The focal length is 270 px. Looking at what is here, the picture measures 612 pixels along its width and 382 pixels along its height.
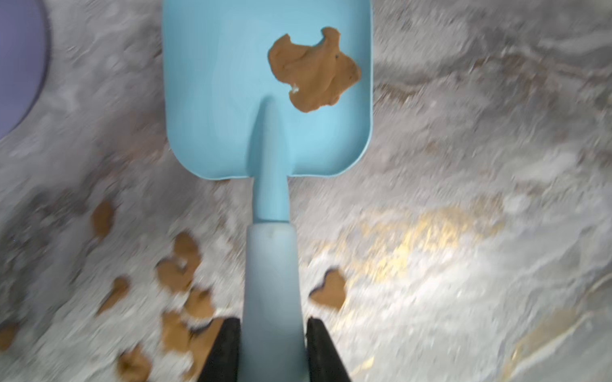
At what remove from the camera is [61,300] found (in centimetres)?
19.8

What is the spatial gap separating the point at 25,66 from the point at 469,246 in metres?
0.338

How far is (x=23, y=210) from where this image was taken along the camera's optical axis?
19.6 cm

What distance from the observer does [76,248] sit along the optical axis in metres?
0.197

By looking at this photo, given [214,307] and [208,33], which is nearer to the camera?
[208,33]

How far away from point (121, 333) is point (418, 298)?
0.732ft

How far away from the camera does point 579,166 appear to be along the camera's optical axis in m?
0.199

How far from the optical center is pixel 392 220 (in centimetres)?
19.9

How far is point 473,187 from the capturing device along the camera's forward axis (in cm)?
19.9

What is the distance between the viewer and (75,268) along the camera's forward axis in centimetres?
19.8

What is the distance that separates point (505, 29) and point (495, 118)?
0.188 feet

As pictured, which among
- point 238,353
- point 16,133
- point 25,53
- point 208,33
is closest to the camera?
point 238,353

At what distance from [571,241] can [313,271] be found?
172mm

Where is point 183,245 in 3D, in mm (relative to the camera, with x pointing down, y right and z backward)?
(38, -94, -198)

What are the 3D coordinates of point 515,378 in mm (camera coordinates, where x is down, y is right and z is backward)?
(119, 140, -202)

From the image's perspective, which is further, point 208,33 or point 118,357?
point 118,357

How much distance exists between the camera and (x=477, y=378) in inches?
7.95

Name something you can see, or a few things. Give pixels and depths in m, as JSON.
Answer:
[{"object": "light blue hand trowel", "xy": [267, 81], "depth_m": 0.119}]
